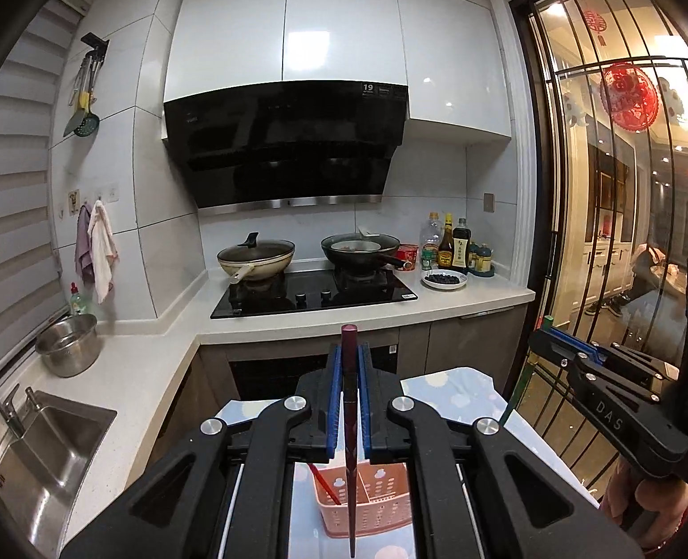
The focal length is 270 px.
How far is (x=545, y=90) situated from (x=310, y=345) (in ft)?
4.696

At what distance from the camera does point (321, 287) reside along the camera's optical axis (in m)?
1.120

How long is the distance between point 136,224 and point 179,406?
54.3 centimetres

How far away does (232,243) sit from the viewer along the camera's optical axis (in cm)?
127.8

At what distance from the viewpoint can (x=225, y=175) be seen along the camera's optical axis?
1044mm

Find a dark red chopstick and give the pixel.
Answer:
(351, 488)

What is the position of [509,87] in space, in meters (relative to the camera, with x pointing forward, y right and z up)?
(0.831, 0.739, 0.864)

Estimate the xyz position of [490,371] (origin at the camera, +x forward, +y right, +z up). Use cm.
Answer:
(108.6, 67.4, -42.6)

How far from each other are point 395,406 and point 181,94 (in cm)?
110.5

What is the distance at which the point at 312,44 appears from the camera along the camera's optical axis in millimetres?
711

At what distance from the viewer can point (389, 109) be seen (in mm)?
842

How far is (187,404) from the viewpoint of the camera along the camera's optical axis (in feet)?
2.078

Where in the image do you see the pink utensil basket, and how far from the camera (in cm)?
(380, 511), 25.3 cm

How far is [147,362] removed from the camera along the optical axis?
0.606m

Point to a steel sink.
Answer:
(46, 439)

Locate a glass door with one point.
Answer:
(616, 257)

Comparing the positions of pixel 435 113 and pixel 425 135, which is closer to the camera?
pixel 435 113

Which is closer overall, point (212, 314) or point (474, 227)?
point (212, 314)

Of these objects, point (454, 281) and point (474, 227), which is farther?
point (474, 227)

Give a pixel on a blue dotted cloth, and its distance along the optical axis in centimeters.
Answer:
[455,390], 59.4 centimeters

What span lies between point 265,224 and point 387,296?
0.692 metres

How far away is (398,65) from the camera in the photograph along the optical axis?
2.566 feet
